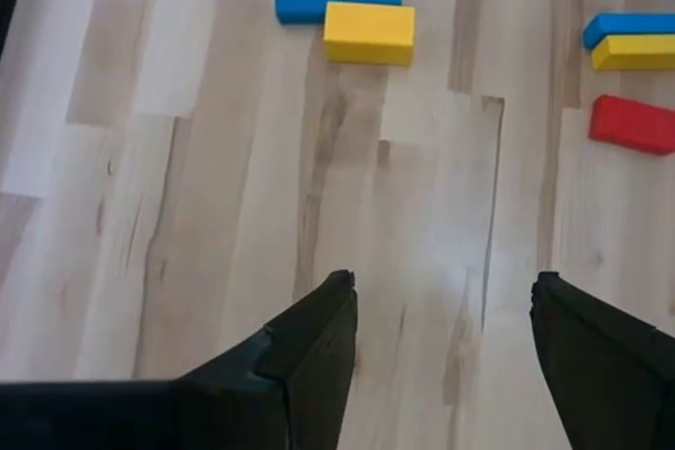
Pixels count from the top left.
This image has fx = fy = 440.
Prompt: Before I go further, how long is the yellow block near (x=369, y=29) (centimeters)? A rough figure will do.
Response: Looks like 6 centimeters.

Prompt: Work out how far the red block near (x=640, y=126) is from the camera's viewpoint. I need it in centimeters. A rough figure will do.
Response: Close to 32 centimeters.

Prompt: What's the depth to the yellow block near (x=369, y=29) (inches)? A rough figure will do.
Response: Maybe 12 inches.

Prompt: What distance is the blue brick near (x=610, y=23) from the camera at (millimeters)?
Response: Around 314 millimeters.

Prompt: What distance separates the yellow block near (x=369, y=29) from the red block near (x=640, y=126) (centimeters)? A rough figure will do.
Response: approx 20 centimeters

